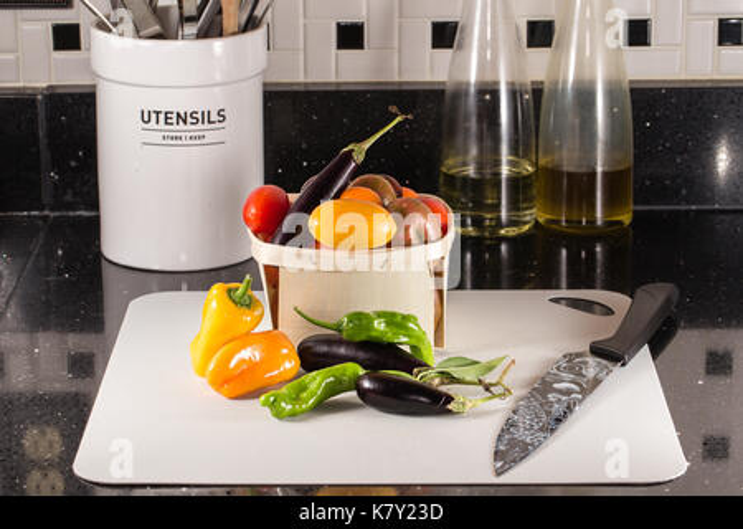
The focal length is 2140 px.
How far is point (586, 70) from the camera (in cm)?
187.3
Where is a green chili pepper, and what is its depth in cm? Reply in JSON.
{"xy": [382, 329], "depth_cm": 158.8}
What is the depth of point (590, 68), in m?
1.872
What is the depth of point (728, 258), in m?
1.867
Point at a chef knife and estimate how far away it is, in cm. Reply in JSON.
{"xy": [580, 377], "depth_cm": 159.9}
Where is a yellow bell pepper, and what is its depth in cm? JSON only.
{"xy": [225, 319], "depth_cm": 160.3}
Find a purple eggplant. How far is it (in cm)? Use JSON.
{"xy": [411, 395], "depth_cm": 152.9}
